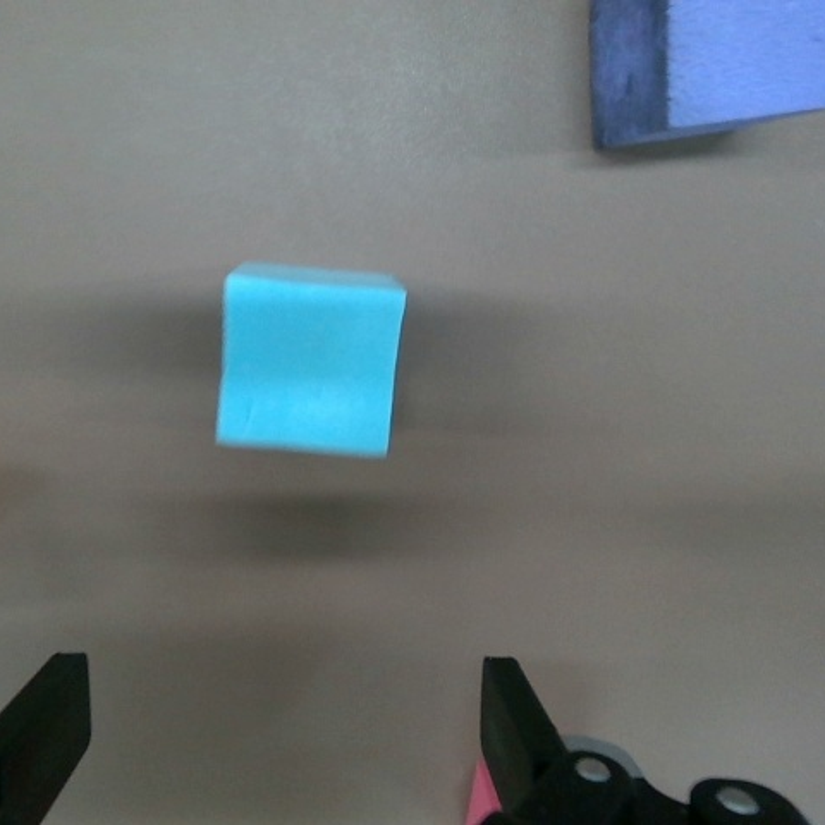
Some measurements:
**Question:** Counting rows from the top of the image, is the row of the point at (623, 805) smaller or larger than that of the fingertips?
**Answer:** The row number is larger for the point at (623, 805).

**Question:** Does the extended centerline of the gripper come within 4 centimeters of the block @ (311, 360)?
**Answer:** Nope.

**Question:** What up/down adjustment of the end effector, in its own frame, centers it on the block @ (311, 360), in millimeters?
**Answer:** It's 77 millimeters up.

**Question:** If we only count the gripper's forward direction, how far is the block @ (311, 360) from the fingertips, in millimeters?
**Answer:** The block @ (311, 360): 72 millimeters.

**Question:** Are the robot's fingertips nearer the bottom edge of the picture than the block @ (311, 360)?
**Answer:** Yep.

